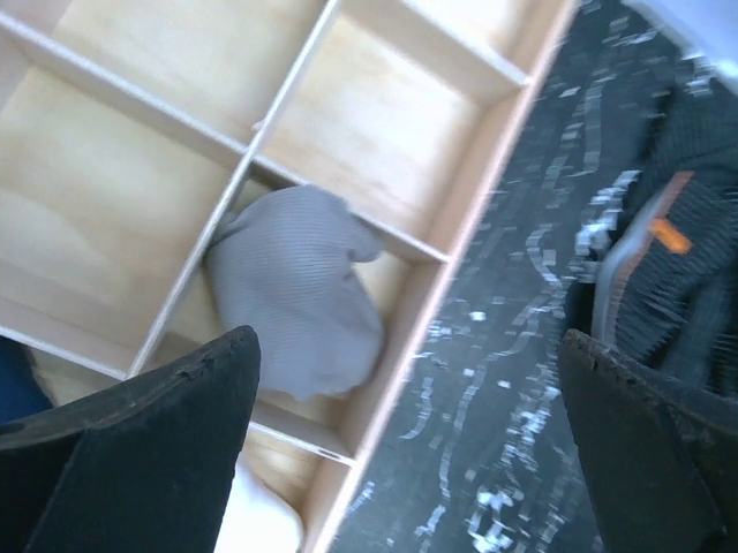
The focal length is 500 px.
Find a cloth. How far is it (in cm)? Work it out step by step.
Location: (286, 250)
Edge pixels: (280, 190), (323, 393)
Size in the image = sqrt((323 - 280)**2 + (393 - 190)**2) = 208 px
Real size ~ 9.2 cm
Distance from the camera = focal length * real size / size in the image = 500 * 9.2 / 208 = 22.1 cm
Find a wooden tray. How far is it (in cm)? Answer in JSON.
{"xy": [134, 112], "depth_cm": 23.6}
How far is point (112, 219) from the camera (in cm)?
24.5
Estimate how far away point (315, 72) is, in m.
0.277
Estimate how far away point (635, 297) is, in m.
0.331
